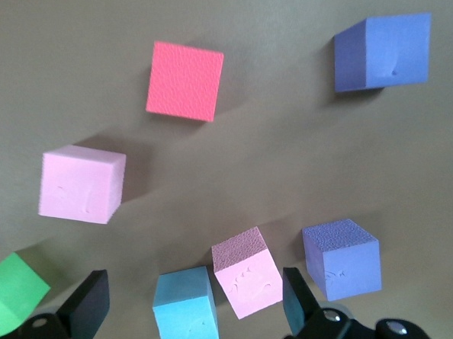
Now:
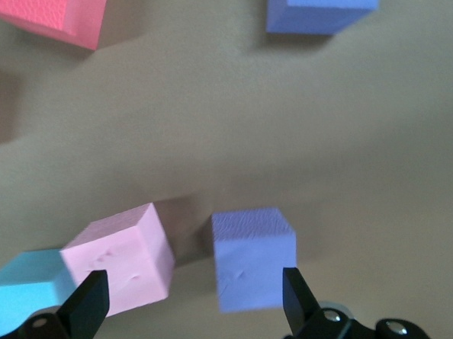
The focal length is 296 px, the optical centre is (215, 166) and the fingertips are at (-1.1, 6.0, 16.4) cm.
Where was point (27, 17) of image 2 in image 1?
[189, 115]
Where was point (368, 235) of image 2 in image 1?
[421, 230]
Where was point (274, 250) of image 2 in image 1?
[363, 253]
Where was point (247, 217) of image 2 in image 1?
[332, 229]
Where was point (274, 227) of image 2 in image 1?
[359, 236]
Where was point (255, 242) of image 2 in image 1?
[350, 249]
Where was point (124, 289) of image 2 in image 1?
[260, 294]
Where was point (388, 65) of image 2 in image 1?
[427, 105]
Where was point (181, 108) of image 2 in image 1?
[274, 154]
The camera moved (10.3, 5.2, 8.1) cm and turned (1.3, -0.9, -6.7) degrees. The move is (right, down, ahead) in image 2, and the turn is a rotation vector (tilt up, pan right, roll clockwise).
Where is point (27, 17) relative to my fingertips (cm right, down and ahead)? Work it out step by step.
Same point in image 1: (189, 115)
Lens distortion: small
Without the rotation = (189, 115) rotated by (-1.3, 0.9, 6.7) degrees = (199, 120)
Parallax in x = 199 - 27 = 172 px
Pixels from centre = 199 - 215 = -16 px
Depth = (focal length * move right - pixels from centre * move ahead) / parallax = (296 * 10.3 - (-16) * 8.1) / 172 = (3048.8 - (-129.6)) / 172 = 3178.4 / 172 = 18.5 cm
Right of the camera: about -11.9 cm
Down from the camera: about -9.5 cm
From the fingertips = (right, down, depth) - fingertips = (-11.9, -9.5, 18.5) - (-1.1, 6.0, 16.4) = (-10.8, -15.5, 2.1) cm
Would closing now pinch that exact spot? no
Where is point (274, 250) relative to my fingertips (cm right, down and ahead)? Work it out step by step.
Same point in image 1: (363, 253)
Lens distortion: small
Without the rotation = (363, 253) rotated by (-1.3, 0.9, 6.7) degrees = (358, 278)
Parallax in x = 358 - 274 = 84 px
Pixels from centre = 358 - 215 = 143 px
Depth = (focal length * move right - pixels from centre * move ahead) / parallax = (296 * 10.3 - 143 * 8.1) / 84 = (3048.8 - 1158.3) / 84 = 1890.5 / 84 = 22.5 cm
Right of the camera = (x - centre x) * depth / focal length = (274 - 215) * 22.5 / 296 = 4.5 cm
Down from the camera = (y - centre y) * depth / focal length = (250 - 166) * 22.5 / 296 = 6.4 cm
From the fingertips = (right, down, depth) - fingertips = (4.5, 6.4, 22.5) - (-1.1, 6.0, 16.4) = (5.6, 0.4, 6.1) cm
Would closing now pinch that exact spot? no
